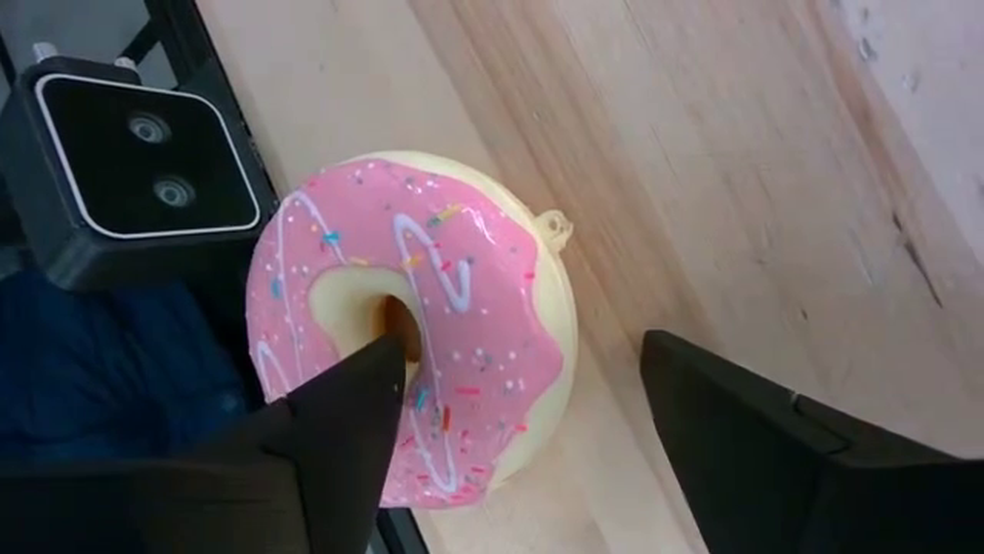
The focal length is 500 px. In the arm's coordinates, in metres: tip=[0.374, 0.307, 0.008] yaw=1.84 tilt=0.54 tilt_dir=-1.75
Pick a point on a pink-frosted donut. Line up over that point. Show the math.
Pink-frosted donut: pixel (415, 370)
Spot straight below the gripper: (539, 358)
Offset right in the picture ≈ -0.022 m
Offset up in the picture ≈ -0.001 m
Picture right, in the arm's axes = (cos(yaw), sin(yaw)) = (cos(1.84), sin(1.84)) = (-0.266, 0.964)
Picture up, in the arm's axes = (-sin(yaw), cos(yaw)) = (-0.964, -0.266)
Move = offset right × picture right + offset up × picture up = -0.022 × (-0.266, 0.964) + (-0.001) × (-0.964, -0.266) = (0.007, -0.021) m
Goal = tip + move = (0.374, 0.307) + (0.007, -0.021) = (0.381, 0.286) m
Distance to move = √(0.007² + (-0.021)²) = 0.022 m
Lined up to begin with (within 0.02 m)? 0.022 ≥ 0.02, so no
